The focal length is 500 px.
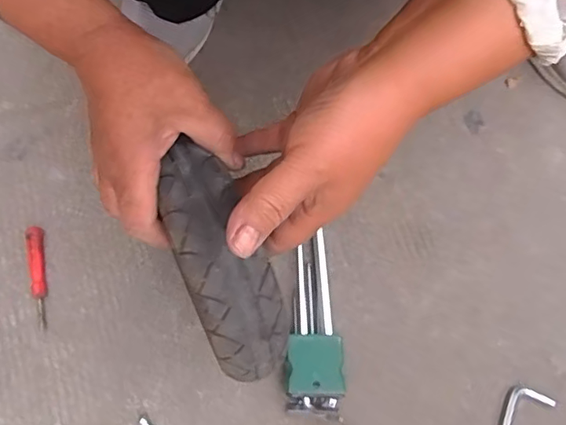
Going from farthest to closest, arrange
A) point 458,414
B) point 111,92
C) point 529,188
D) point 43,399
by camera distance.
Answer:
point 529,188, point 458,414, point 43,399, point 111,92

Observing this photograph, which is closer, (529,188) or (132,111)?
(132,111)

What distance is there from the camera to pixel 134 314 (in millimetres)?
450

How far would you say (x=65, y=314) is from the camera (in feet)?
1.45

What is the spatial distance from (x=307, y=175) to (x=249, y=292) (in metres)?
0.08

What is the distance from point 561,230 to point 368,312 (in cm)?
21.4

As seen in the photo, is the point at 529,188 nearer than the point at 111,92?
No

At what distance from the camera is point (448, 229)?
20.56 inches

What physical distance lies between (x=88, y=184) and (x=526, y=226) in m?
0.43

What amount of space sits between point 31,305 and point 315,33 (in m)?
0.41

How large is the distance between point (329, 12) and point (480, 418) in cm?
43.4

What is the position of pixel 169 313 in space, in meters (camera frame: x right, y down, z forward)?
(-0.106, 0.092, 0.456)

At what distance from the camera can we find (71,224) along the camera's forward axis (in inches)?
17.93

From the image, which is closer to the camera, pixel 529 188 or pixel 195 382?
pixel 195 382

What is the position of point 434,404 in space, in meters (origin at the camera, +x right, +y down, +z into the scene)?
(0.130, 0.170, 0.483)

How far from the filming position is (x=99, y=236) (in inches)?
18.06

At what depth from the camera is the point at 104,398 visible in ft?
1.42

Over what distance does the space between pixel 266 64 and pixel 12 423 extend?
0.43 meters

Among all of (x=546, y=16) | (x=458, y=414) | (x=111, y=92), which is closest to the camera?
(x=546, y=16)

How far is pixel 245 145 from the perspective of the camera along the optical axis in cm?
33.9

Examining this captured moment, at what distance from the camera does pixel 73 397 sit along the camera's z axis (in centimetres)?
42.8

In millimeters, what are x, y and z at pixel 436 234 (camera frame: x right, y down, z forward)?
(145, 20, 520)

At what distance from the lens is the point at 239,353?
0.996 ft
